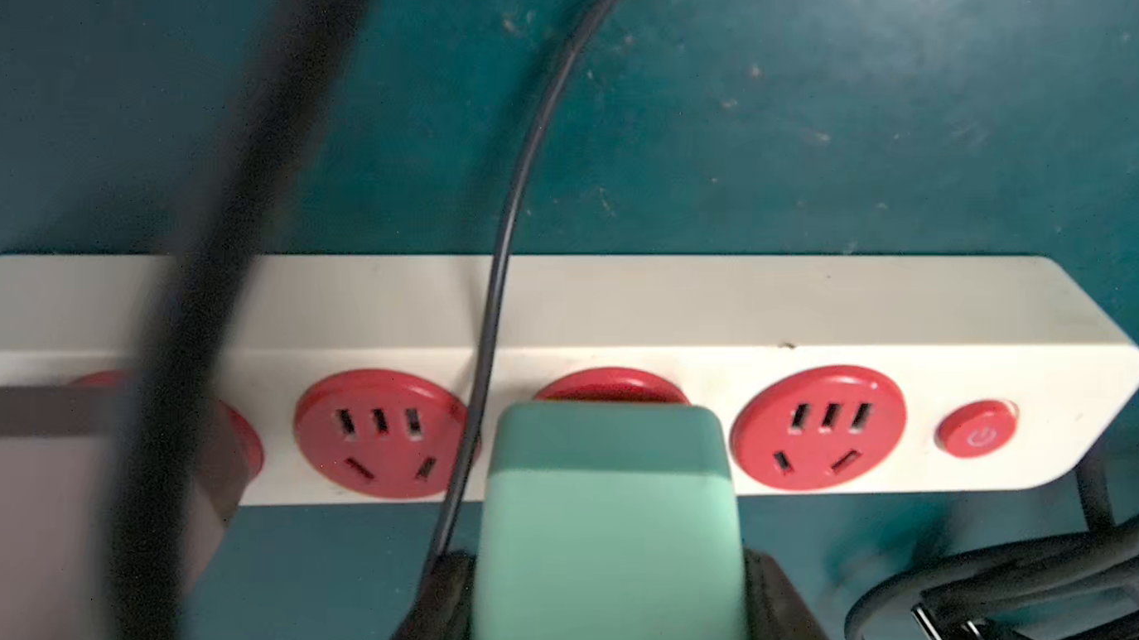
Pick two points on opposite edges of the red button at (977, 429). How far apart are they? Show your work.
Actual span ≈ 1.7 cm
Endpoints: (937, 443), (1018, 416)
Span in pixels = √((1018 - 937)² + (443 - 416)²) = 85 px
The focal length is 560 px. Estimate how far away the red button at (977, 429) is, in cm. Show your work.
Distance = focal length · actual span / span in pixels = 560 · 1.7 / 85 = 11.2 cm
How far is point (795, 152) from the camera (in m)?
0.113
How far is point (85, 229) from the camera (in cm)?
11.3
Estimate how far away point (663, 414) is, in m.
0.099
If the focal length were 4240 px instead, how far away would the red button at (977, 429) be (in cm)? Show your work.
Distance = focal length · actual span / span in pixels = 4240 · 1.7 / 85 = 84.8 cm
